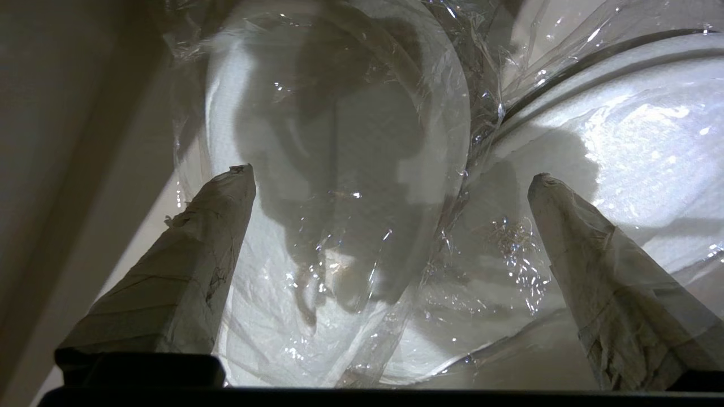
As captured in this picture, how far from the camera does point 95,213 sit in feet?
0.79

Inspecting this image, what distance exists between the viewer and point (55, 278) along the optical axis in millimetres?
283

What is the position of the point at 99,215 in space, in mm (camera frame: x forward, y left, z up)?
(243, 178, -6)

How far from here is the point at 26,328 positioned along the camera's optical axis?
32.5cm

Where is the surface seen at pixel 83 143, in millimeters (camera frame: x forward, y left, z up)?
(215, 167, 37)

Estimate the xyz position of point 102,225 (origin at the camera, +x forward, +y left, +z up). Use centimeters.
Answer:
(24.9, 18.0, -1.4)

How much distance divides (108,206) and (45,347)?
21.6 centimetres

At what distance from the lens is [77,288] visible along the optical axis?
11.35 inches

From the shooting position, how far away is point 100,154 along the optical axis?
0.712ft

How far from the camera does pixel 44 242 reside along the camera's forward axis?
260mm

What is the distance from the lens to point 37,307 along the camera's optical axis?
30.6 cm

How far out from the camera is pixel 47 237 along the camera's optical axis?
0.26m

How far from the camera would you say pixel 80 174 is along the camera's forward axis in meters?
0.23
